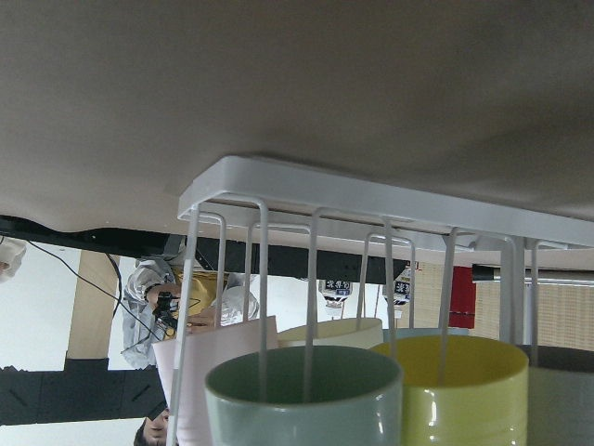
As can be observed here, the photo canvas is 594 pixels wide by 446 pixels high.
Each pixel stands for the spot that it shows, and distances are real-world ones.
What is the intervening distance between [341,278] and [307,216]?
0.430m

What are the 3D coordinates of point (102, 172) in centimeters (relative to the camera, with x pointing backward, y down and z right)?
(-21.6, -2.7, -9.7)

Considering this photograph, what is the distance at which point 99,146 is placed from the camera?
0.167 metres

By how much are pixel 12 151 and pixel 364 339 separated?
0.209 metres

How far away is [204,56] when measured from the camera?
8.9cm

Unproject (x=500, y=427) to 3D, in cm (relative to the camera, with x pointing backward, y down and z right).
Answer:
(-17.1, 8.0, 8.1)

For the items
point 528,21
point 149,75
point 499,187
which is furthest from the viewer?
point 499,187

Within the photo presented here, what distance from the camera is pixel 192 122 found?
0.428 ft

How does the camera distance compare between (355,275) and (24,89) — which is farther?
(355,275)

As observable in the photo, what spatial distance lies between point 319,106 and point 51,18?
0.199 feet

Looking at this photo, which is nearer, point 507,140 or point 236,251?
point 507,140

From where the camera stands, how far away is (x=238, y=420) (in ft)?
0.448

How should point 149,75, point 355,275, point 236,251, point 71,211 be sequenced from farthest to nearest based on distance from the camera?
point 355,275 → point 236,251 → point 71,211 → point 149,75

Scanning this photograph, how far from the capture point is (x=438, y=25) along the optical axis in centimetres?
7.2

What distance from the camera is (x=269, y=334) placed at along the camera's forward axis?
0.850 ft

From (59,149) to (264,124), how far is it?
101 millimetres

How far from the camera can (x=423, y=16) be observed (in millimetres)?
70

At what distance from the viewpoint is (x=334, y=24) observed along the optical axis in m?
0.075

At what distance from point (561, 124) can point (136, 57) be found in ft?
0.341

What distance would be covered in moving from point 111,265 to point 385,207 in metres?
1.078

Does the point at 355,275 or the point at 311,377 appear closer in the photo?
the point at 311,377

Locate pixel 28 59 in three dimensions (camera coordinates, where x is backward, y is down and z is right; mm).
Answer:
(-97, -38, -61)

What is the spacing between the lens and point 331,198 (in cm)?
17.6
